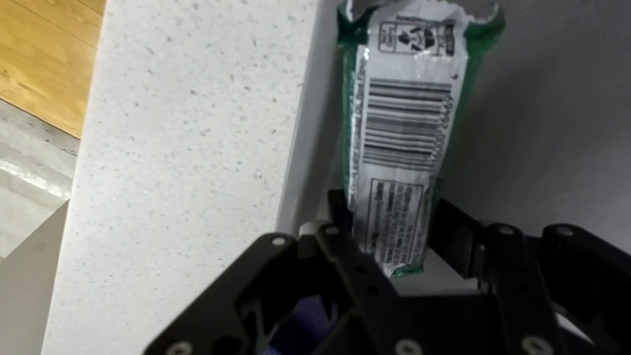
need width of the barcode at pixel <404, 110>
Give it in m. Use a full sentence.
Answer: The width across the barcode at pixel <404, 110> works out to 0.024 m.
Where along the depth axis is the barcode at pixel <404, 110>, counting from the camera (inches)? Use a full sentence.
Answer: The camera sees the barcode at pixel <404, 110> at a depth of 4.7 in.
